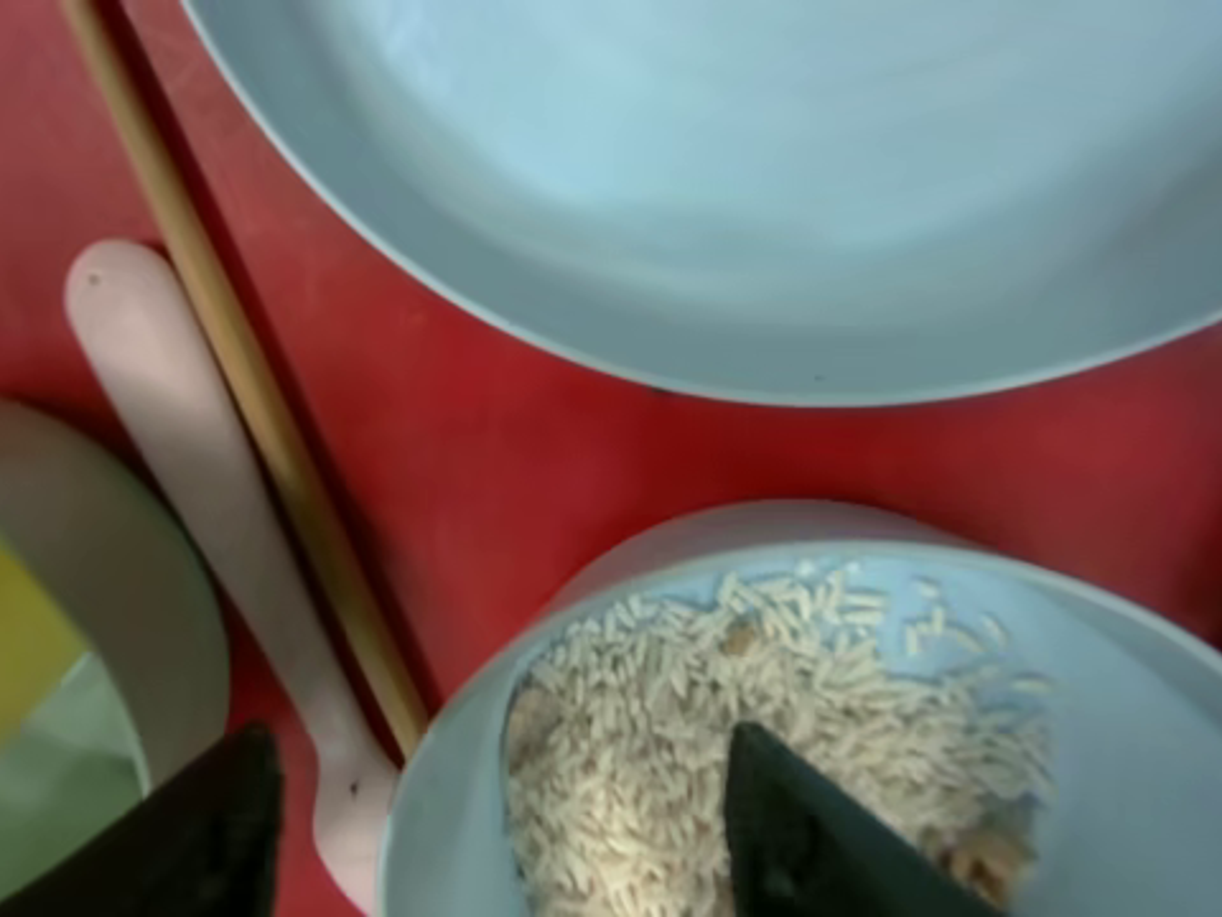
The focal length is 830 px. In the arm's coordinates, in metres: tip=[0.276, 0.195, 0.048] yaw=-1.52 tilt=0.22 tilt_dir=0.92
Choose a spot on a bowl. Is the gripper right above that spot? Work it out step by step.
Bowl: at (1179, 824)
Going straight down, the gripper lands at: (554, 568)
Gap right in the image ≈ 0.090 m
Gap up in the image ≈ -0.020 m
Image right, in the arm's axes = (cos(yaw), sin(yaw)) = (cos(-1.52), sin(-1.52)) = (0.051, -0.999)
Image up, in the arm's axes = (-sin(yaw), cos(yaw)) = (0.999, 0.051)
Move = gap right × image right + gap up × image up = 0.090 × (0.051, -0.999) + (-0.020) × (0.999, 0.051) = (-0.015, -0.091) m
Goal = tip + move = (0.276, 0.195) + (-0.015, -0.091) = (0.261, 0.104) m
Distance to move = √((-0.015)² + (-0.091)²) = 0.092 m
Lined up (within 0.02 m)? 0.092 ≥ 0.02, so no
